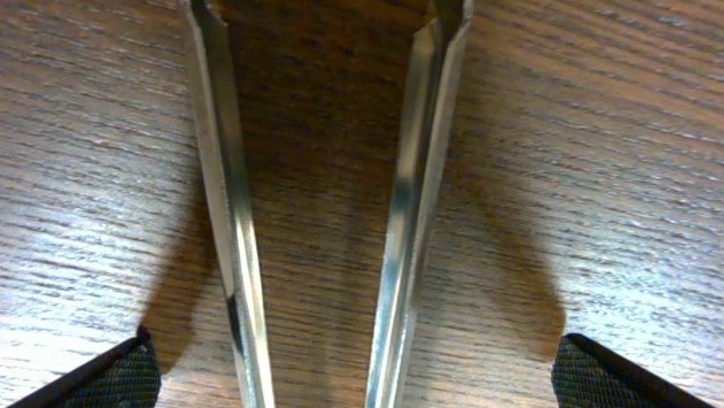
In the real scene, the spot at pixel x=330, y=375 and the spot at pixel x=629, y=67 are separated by 3 inches, point to point.
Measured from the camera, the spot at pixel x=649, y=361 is 4 inches away.
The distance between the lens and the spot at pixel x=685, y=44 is 3 inches.
